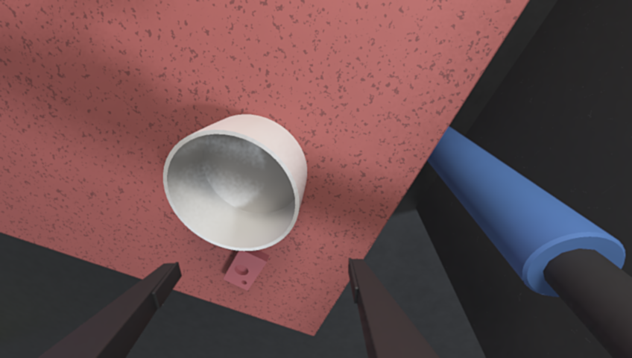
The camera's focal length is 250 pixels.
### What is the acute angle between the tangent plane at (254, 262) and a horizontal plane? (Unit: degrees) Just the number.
0

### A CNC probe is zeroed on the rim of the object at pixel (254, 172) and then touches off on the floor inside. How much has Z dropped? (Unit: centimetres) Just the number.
5.6

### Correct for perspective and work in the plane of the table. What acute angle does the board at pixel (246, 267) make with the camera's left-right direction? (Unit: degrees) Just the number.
60

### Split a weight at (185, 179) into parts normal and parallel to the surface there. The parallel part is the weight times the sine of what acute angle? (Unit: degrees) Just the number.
89

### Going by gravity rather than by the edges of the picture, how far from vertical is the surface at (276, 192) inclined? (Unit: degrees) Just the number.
90

